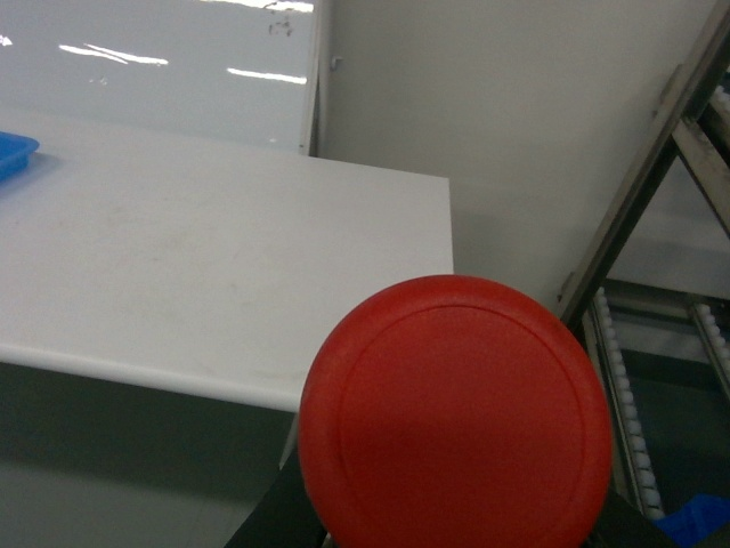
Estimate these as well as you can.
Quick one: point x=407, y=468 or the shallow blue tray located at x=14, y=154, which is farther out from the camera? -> shallow blue tray located at x=14, y=154
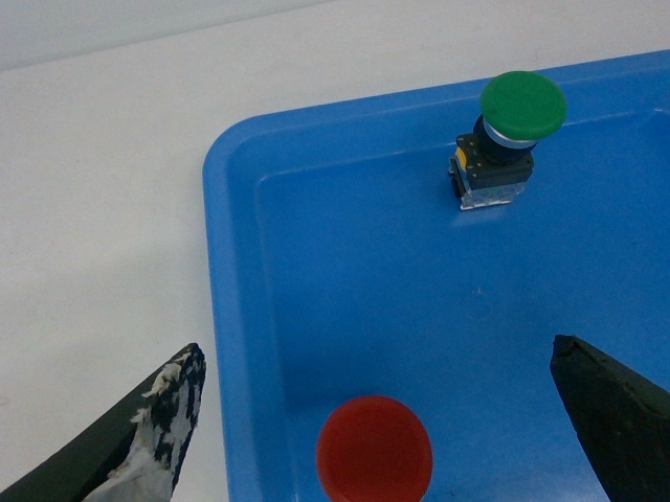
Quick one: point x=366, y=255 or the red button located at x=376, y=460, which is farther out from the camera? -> point x=366, y=255
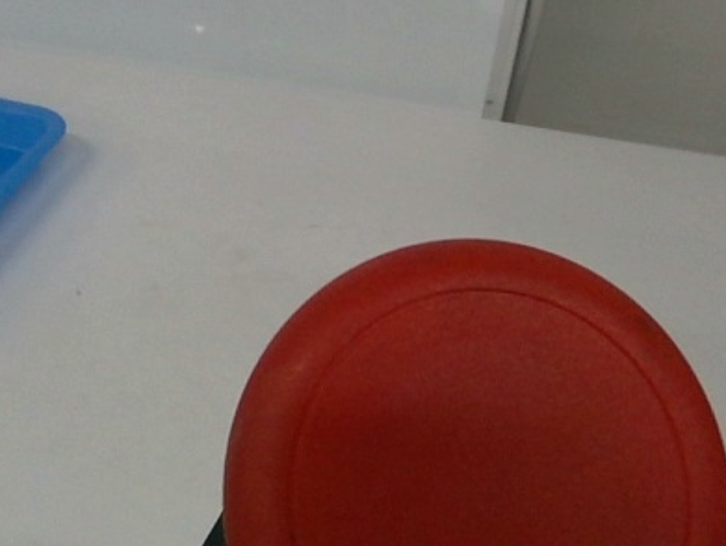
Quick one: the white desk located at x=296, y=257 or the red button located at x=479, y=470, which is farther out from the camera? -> white desk
